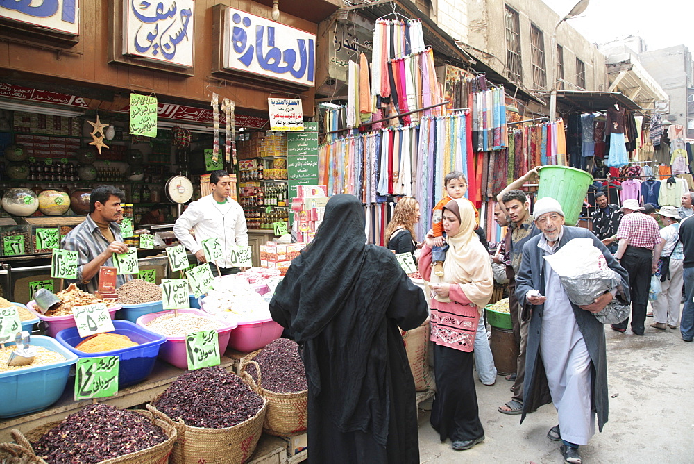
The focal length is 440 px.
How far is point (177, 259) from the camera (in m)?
3.29
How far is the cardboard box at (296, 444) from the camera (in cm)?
248.4
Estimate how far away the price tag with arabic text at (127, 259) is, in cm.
323.0
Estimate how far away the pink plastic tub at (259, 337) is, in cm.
287.7
